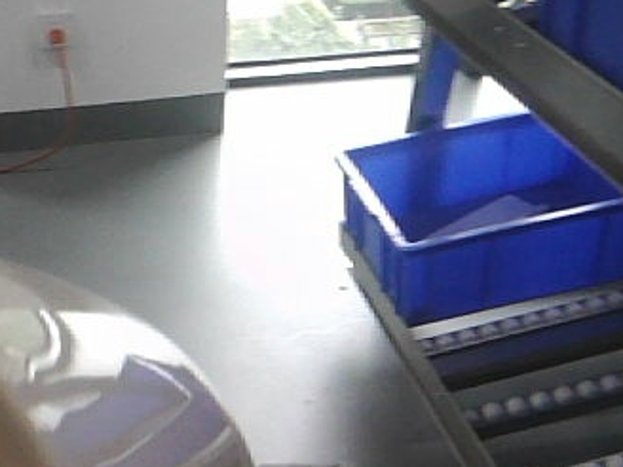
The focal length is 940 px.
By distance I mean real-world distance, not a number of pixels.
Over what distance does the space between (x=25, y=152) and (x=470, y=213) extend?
1.17 metres

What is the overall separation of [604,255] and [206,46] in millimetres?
1298

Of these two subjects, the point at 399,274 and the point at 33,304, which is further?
the point at 399,274

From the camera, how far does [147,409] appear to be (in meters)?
0.10

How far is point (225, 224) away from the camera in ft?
7.07

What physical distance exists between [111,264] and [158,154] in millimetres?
524

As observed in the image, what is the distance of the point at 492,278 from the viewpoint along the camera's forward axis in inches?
67.15

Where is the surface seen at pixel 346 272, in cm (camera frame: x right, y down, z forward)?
(7.4, 8.3, 202.4)

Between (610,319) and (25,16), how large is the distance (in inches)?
62.64

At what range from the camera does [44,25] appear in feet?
7.98

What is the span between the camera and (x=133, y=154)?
243.8 centimetres

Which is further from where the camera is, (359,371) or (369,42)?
(369,42)

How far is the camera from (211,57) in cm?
262.1

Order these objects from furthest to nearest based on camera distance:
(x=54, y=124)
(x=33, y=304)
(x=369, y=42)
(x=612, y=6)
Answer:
(x=369, y=42)
(x=54, y=124)
(x=612, y=6)
(x=33, y=304)

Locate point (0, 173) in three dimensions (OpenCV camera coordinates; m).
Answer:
(-0.784, -0.154, 2.327)

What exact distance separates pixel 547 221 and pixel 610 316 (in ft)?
0.85

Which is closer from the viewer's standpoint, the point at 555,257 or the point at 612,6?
the point at 612,6

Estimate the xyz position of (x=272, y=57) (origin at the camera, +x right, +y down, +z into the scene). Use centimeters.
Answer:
(-12.3, -55.0, 298.4)

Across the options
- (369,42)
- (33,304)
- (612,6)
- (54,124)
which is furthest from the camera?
(369,42)

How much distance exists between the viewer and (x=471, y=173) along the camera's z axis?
6.441ft

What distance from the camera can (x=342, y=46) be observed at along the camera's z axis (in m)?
3.02

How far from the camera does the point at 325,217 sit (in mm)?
2212

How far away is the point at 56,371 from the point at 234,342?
5.646ft
